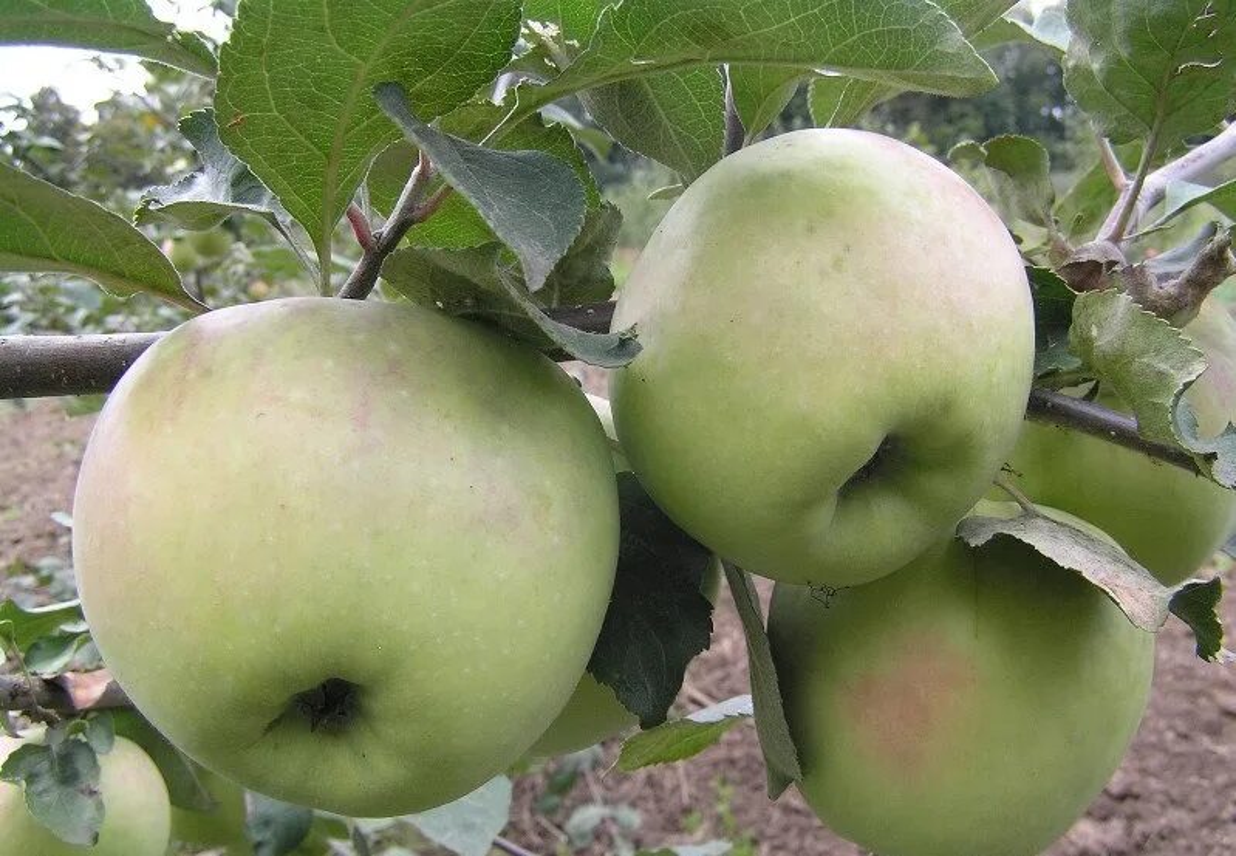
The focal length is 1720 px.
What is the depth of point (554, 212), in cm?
25.6
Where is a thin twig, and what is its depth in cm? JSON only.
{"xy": [1102, 426], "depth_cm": 30.2}
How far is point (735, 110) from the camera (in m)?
0.318
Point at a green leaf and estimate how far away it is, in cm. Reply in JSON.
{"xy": [650, 609], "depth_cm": 30.7}
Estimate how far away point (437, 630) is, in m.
0.250
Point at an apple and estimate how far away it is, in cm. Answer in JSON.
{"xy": [347, 548], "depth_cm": 24.5}
